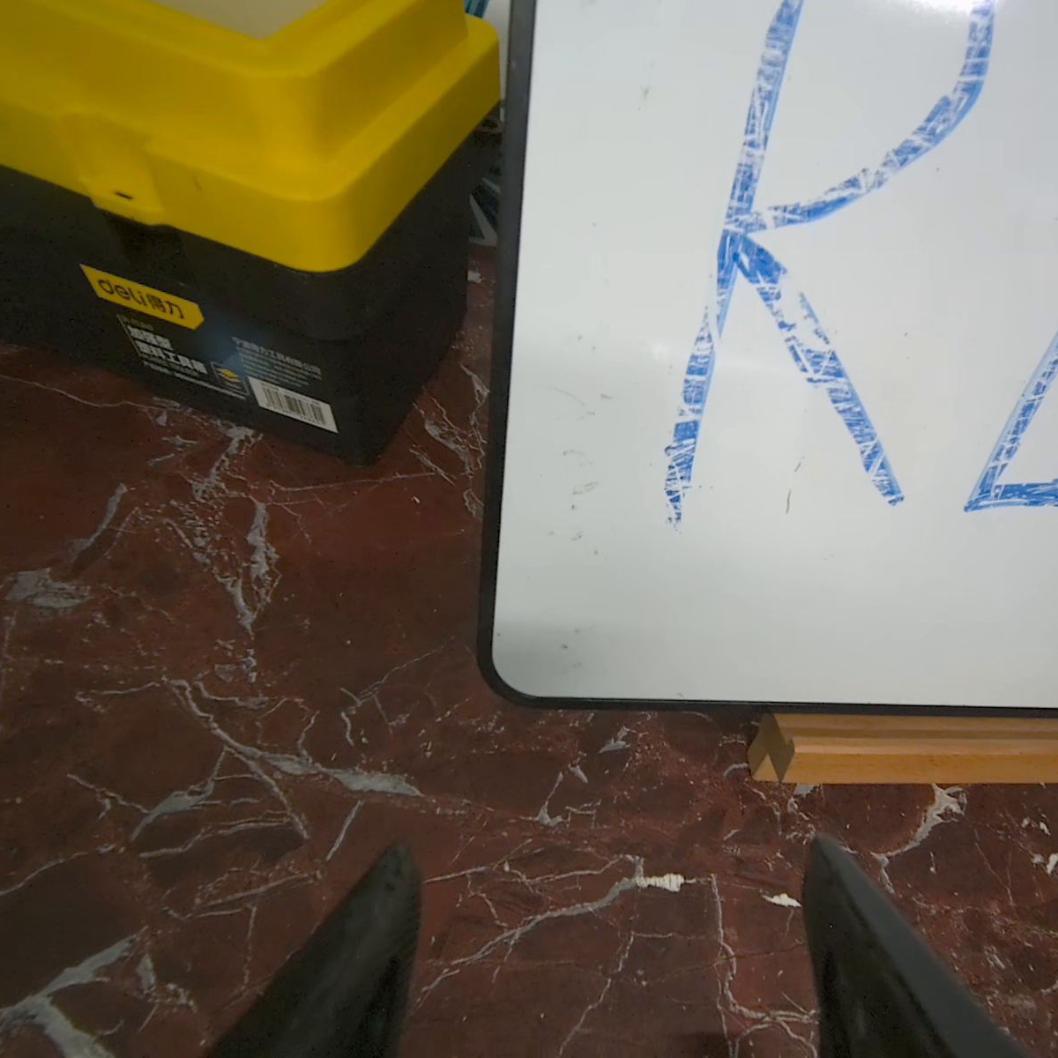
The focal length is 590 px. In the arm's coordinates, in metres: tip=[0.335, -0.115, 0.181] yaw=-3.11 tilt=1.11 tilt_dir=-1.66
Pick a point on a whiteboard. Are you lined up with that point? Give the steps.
Whiteboard: at (977, 368)
Going straight down, the gripper lands at: (507, 934)
Offset right in the image ≈ 0.112 m
Offset up in the image ≈ 0.129 m
Image right, in the arm's axes = (cos(yaw), sin(yaw)) = (cos(-3.11), sin(-3.11)) = (-1.000, -0.032)
Image up, in the arm's axes = (-sin(yaw), cos(yaw)) = (0.032, -1.000)
Move = offset right × image right + offset up × image up = 0.112 × (-1.000, -0.032) + 0.129 × (0.032, -1.000) = (-0.108, -0.133) m
Target = tip + move = (0.335, -0.115) + (-0.108, -0.133) = (0.227, -0.248) m
Distance to move = √((-0.108)² + (-0.133)²) = 0.171 m
Lined up (within 0.02 m)? 0.171 ≥ 0.02, so no
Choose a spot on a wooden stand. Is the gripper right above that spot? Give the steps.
Wooden stand: at (807, 747)
Going straight down, the gripper lands at: (507, 934)
Offset right in the image ≈ 0.103 m
Offset up in the image ≈ 0.055 m
Image right, in the arm's axes = (cos(yaw), sin(yaw)) = (cos(-3.11), sin(-3.11)) = (-1.000, -0.032)
Image up, in the arm's axes = (-sin(yaw), cos(yaw)) = (0.032, -1.000)
Move = offset right × image right + offset up × image up = 0.103 × (-1.000, -0.032) + 0.055 × (0.032, -1.000) = (-0.101, -0.058) m
Target = tip + move = (0.335, -0.115) + (-0.101, -0.058) = (0.234, -0.173) m
Distance to move = √((-0.101)² + (-0.058)²) = 0.116 m
Lined up (within 0.02 m)? 0.116 ≥ 0.02, so no
